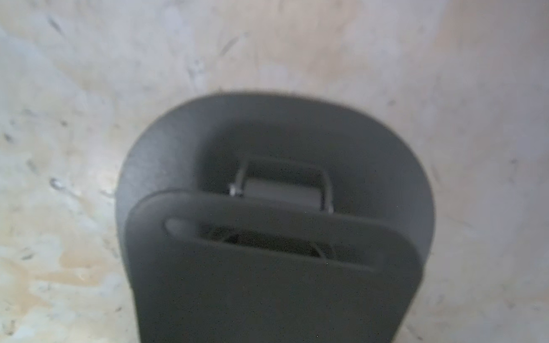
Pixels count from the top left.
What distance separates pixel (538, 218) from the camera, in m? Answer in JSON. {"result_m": 0.066}
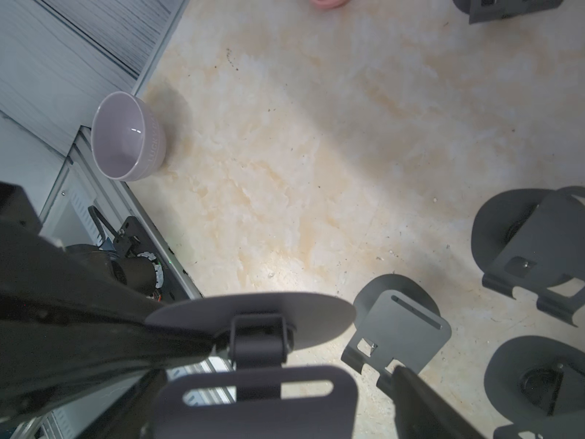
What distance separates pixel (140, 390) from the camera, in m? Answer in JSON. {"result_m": 0.073}
